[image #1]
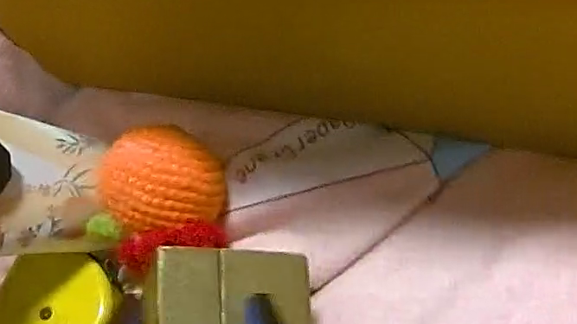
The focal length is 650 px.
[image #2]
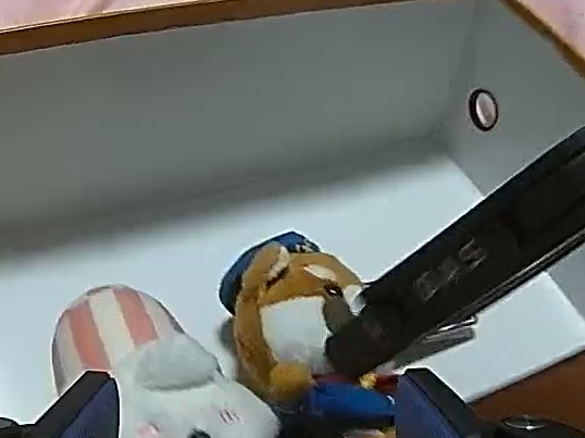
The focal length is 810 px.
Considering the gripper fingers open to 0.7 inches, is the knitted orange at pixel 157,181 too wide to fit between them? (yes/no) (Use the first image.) yes
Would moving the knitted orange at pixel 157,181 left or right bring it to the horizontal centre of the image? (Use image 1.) right
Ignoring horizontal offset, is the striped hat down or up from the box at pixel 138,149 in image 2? down
